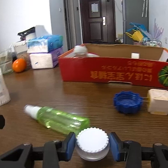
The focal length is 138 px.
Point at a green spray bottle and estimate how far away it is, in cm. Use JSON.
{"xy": [59, 120], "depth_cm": 20.4}
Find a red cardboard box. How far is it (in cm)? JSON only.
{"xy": [121, 73], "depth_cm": 32.8}
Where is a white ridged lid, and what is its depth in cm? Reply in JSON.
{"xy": [92, 140], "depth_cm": 13.2}
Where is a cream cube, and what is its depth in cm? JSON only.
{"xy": [160, 101], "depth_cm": 22.0}
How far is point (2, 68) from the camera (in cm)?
50.2
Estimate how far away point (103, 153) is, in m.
0.125
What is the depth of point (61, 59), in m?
0.343
